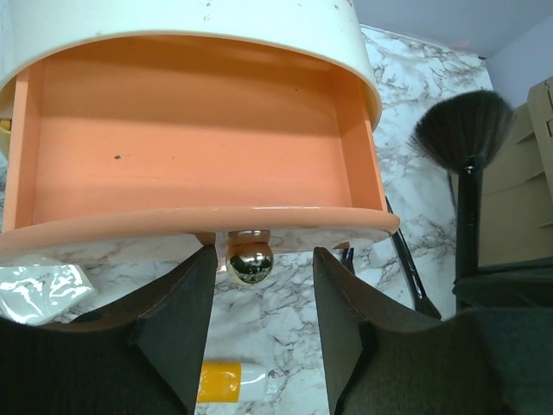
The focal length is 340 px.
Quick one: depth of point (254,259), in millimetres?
Its depth is about 155 millimetres.
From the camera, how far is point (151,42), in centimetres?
Roughly 20.1 centimetres.
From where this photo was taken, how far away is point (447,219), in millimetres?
545 millimetres, roughly.
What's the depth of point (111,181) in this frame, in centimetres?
17.2 centimetres, roughly.
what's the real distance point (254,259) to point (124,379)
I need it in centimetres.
About 9.5 centimetres apart.
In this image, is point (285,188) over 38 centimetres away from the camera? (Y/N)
N
